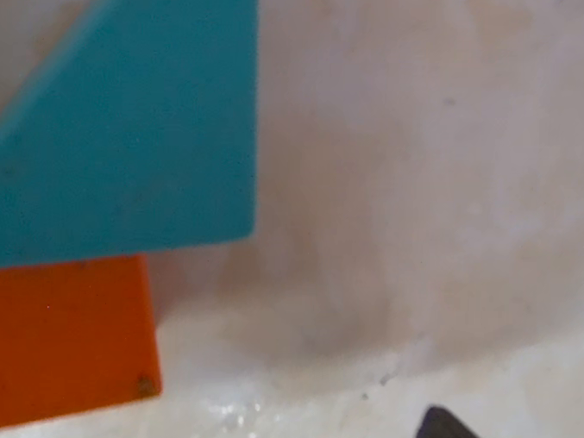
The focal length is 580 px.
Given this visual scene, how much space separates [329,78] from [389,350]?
50 mm

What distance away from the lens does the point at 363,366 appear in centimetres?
11.9

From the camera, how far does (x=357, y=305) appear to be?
0.374 ft

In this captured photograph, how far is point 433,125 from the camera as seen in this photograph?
0.108m

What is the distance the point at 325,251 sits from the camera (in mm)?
108

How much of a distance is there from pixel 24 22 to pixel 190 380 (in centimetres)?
6.4

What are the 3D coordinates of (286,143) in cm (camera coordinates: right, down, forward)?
(-0.2, -1.2, 9.9)

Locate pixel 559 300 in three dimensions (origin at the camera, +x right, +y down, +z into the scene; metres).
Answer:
(0.048, 0.013, 0.130)

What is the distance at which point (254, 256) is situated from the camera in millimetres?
103

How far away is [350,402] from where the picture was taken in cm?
12.1

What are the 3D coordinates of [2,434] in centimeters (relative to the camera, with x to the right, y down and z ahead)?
(-5.0, 3.5, 9.6)

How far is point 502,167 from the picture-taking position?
0.116 m

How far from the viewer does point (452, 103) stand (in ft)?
0.353

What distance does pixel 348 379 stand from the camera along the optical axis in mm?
119
